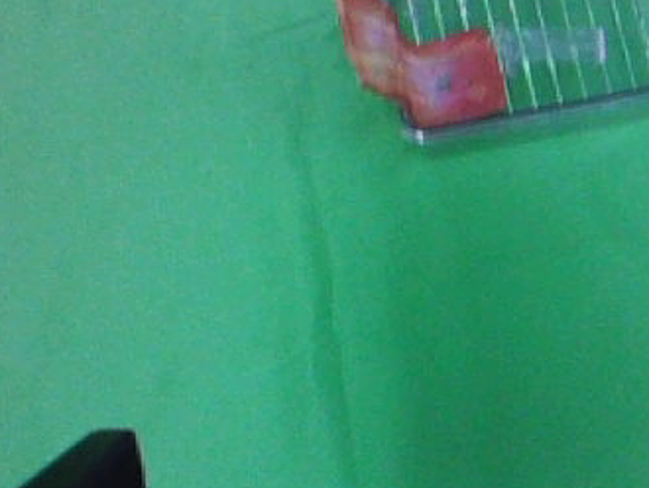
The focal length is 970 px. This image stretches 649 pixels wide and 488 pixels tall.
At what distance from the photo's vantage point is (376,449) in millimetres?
401

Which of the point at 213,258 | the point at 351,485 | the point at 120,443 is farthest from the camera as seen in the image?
the point at 213,258

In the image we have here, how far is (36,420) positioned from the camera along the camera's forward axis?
0.421 m

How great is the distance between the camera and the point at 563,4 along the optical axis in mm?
430

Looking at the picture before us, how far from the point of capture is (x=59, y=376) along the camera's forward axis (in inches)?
16.69

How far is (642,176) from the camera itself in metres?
0.411

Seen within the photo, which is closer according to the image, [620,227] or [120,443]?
[120,443]

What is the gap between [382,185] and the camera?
1.391 ft

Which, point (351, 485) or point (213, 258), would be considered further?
point (213, 258)

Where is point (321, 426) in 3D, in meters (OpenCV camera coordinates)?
(-0.001, 0.076, 0.406)

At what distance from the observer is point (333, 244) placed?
0.421 meters

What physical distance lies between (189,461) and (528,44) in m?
0.232

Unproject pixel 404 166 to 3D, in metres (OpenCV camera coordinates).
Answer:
(0.035, -0.034, 0.425)

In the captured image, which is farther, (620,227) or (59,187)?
(59,187)

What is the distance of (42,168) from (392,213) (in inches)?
6.16

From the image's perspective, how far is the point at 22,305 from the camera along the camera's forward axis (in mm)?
432

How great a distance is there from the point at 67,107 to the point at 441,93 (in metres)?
0.168

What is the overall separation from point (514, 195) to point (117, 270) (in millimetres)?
175

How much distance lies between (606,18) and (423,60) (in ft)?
0.278

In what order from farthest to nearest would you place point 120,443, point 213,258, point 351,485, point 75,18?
point 75,18 > point 213,258 > point 351,485 > point 120,443

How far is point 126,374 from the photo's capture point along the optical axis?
421mm

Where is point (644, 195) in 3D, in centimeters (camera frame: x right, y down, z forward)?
(13.8, -2.1, 40.9)

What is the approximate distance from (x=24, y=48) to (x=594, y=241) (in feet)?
0.887
